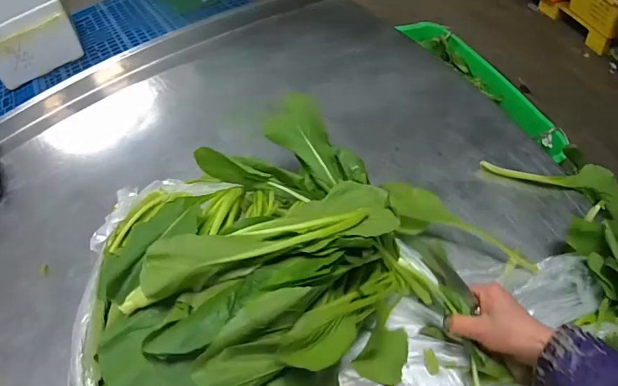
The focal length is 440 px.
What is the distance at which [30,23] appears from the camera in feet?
5.196

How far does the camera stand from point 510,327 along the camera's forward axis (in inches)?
15.05

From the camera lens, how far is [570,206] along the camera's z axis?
60.1 centimetres

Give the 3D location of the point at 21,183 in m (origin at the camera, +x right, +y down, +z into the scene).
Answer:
(-0.462, -0.033, 0.610)

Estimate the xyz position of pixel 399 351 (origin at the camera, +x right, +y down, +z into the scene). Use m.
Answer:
(0.073, 0.114, 0.313)

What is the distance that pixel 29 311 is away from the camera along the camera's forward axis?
457 mm

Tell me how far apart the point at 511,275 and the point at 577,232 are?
0.387 ft

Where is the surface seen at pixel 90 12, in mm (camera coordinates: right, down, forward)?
(-1172, -1125, 2197)

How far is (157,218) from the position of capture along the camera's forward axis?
0.437 meters

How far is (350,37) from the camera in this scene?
76.8 centimetres

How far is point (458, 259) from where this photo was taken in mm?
537

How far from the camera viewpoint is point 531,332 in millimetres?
366

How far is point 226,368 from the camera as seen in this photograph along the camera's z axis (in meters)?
0.295
